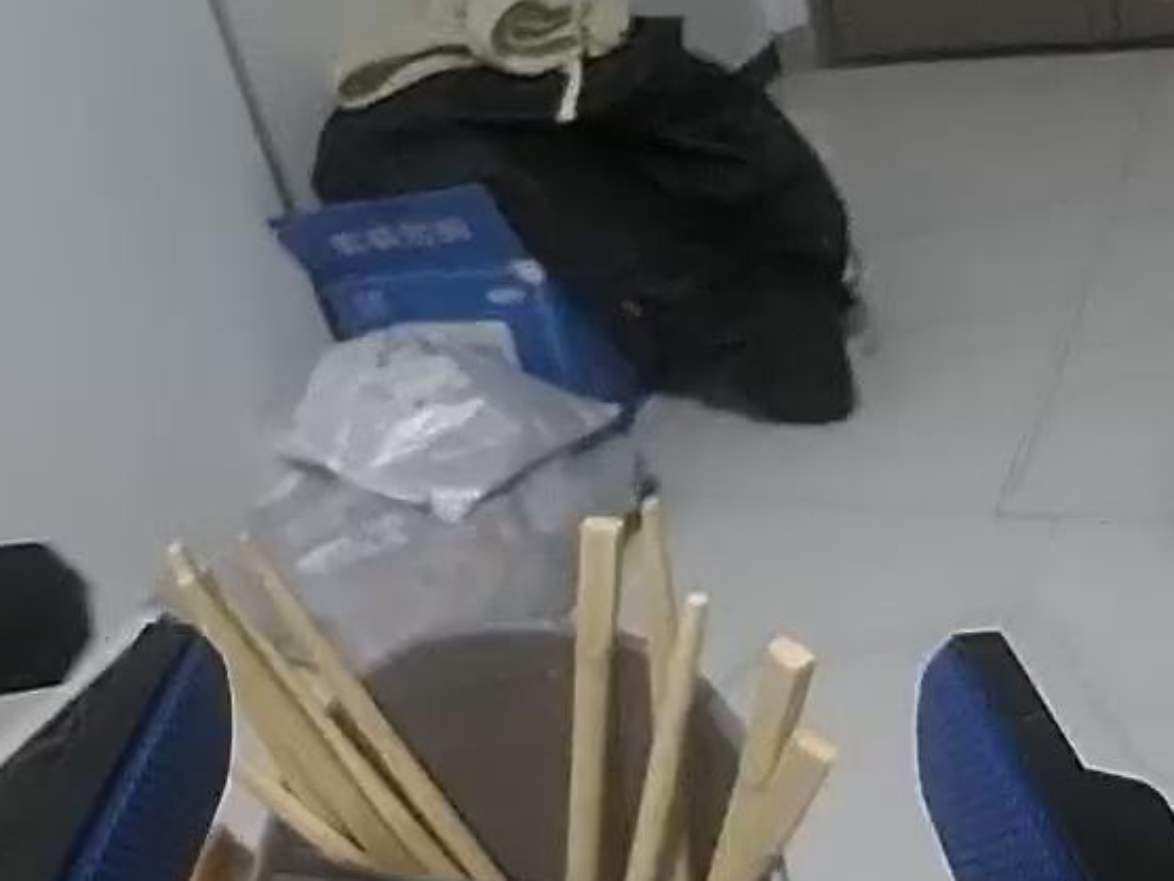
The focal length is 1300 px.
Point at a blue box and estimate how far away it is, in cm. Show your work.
Location: (433, 251)
Edges: (277, 230), (585, 304)
Span in the image = sqrt((585 - 277)**2 + (304 - 230)**2) = 317 px
Physical span ~ 34.9 cm
Distance from the camera = focal length * physical span / span in the image = 1300 * 34.9 / 317 = 143.1 cm
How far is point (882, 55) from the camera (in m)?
2.593
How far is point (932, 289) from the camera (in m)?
1.635
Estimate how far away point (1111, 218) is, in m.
1.681
